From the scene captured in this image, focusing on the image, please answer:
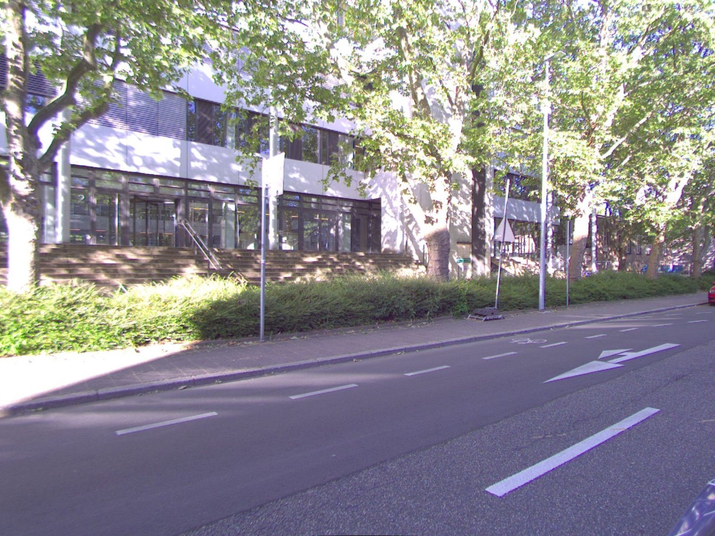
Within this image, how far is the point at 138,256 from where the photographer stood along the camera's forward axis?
15109mm

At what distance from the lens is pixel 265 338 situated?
887cm

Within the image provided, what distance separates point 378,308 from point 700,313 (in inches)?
475

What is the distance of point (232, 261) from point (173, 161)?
674cm

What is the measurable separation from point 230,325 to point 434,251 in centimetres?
687

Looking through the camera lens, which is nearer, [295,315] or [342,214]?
[295,315]

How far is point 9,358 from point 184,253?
31.8 feet

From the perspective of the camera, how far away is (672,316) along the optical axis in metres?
14.4

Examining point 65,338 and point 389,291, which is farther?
point 389,291

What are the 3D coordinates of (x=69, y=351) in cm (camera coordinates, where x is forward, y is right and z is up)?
(704, -451, -126)

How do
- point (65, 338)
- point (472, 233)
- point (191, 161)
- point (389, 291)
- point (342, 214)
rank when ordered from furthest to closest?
point (342, 214) → point (472, 233) → point (191, 161) → point (389, 291) → point (65, 338)

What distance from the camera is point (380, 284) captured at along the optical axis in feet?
38.3

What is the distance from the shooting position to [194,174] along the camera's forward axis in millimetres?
20841

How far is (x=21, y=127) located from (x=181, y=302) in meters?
3.64

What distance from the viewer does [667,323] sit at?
41.0 ft

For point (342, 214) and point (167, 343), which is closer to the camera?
point (167, 343)

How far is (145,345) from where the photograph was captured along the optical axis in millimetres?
7757

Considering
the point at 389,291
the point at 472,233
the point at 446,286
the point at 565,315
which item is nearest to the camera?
the point at 389,291

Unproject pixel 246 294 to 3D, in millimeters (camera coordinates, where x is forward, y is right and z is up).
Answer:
(9295, -2321, -535)

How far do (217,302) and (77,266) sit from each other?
728 centimetres

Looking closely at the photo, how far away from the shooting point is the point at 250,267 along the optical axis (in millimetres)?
16490

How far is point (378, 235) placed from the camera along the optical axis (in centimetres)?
3049

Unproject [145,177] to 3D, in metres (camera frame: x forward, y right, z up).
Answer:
(24.10, -11.41, 4.70)
